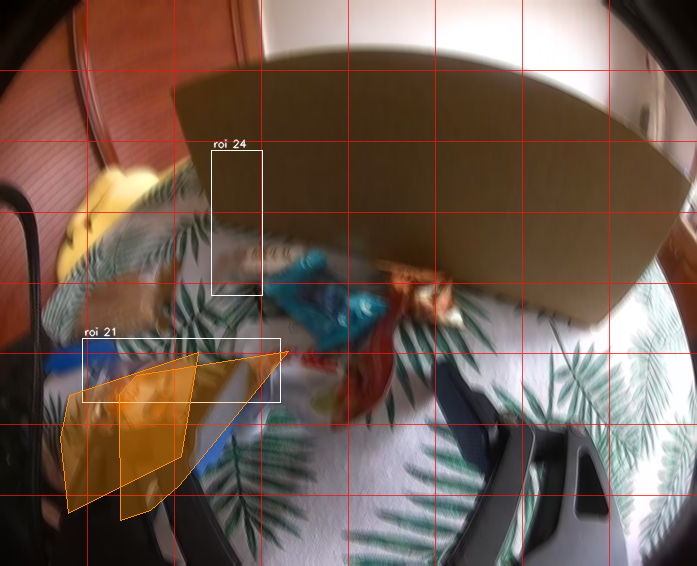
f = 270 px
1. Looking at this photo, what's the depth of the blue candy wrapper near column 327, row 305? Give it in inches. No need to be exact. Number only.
5
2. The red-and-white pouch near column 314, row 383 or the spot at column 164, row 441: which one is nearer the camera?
spot at column 164, row 441
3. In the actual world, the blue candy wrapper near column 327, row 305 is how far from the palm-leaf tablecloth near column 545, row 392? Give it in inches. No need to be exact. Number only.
5
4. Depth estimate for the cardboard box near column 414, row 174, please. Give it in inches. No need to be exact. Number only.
4
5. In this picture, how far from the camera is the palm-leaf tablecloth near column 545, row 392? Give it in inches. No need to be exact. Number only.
4
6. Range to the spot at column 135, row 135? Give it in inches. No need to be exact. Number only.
21
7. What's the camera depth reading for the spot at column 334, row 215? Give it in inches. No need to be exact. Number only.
6
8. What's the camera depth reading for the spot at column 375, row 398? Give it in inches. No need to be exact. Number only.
4
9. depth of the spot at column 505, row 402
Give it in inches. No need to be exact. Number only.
4
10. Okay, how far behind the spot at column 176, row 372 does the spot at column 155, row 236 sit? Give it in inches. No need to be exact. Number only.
3
